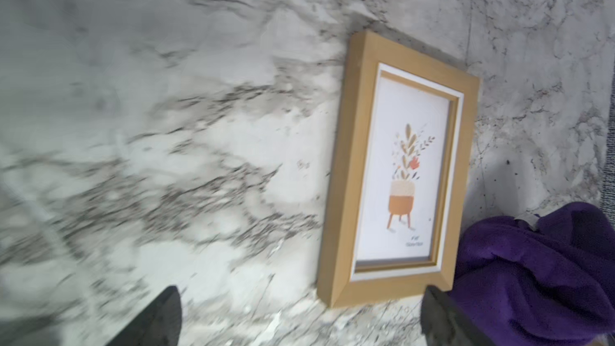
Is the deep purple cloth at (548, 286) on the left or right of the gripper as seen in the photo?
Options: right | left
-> right
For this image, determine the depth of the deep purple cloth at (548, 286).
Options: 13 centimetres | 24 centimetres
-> 24 centimetres
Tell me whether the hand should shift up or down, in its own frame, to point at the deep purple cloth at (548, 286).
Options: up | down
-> down
